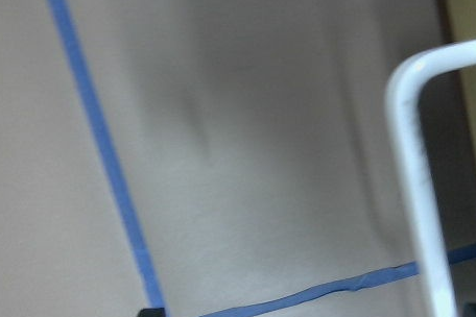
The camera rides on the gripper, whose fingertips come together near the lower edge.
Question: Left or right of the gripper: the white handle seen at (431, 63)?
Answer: right

